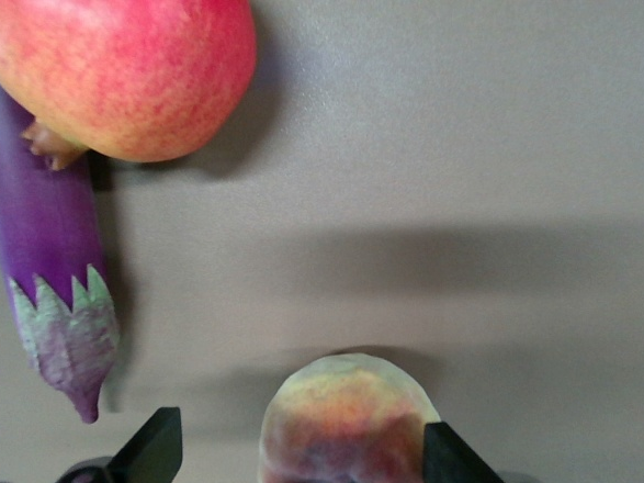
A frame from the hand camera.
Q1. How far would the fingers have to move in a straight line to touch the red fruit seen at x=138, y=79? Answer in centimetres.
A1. That's about 12.8 centimetres.

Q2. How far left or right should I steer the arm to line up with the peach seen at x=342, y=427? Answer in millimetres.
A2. I'd say 13 millimetres right.

